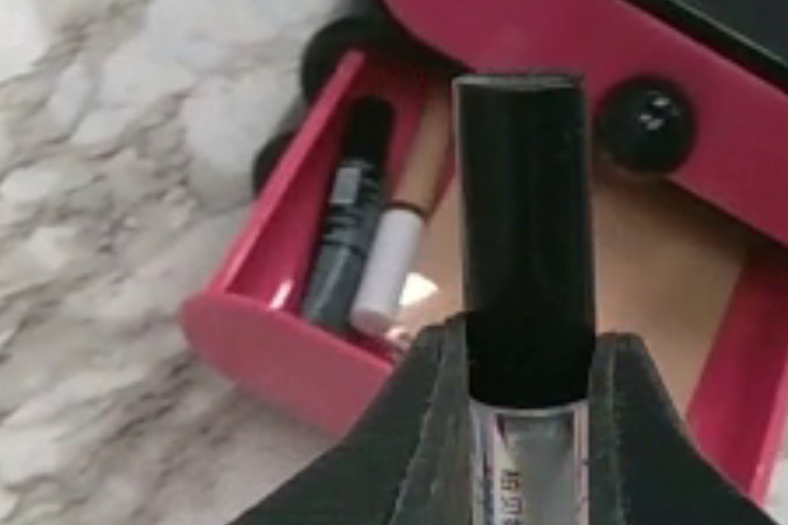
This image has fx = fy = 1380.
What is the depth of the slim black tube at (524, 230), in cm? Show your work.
Real size ≈ 3.5 cm
Opposite edges: (518, 76), (533, 408)
Size in pixels = √((533 - 518)² + (408 - 76)²) = 332 px
Distance from the camera = focal length × real size / size in pixels = 1380 × 3.5 / 332 = 14.5 cm
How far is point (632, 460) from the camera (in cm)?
10.4
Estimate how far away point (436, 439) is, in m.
0.110
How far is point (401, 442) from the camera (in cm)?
10.8
